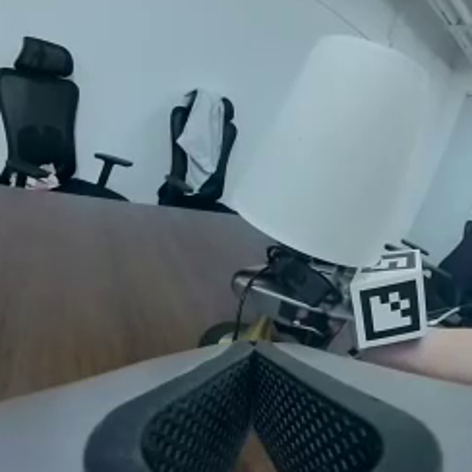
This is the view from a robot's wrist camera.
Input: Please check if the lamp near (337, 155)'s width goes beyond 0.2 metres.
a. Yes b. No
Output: b. No
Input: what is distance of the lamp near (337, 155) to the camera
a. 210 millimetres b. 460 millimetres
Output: a. 210 millimetres
